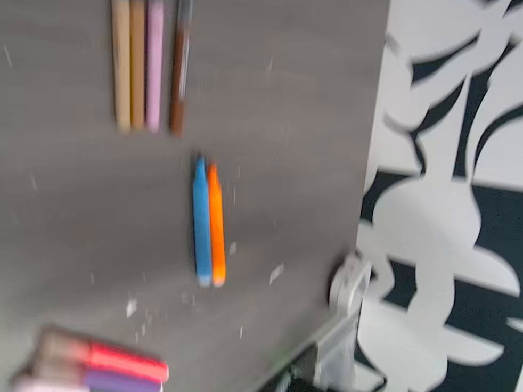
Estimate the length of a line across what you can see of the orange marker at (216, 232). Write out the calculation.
Actual size ≈ 12.1 cm
Opposite edges: (214, 164), (219, 286)
Size in the image = sqrt((219 - 214)^2 + (286 - 164)^2) = 122 px
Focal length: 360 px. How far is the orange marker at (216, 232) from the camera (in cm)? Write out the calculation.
Depth = focal length * actual size / size in the image = 360 * 12.1 / 122 = 35.7 cm
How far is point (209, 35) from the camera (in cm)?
32.4
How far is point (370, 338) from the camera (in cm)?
80.1
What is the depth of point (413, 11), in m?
0.629
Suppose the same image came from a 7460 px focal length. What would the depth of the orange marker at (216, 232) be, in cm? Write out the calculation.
Depth = focal length * actual size / size in the image = 7460 * 12.1 / 122 = 739.9 cm
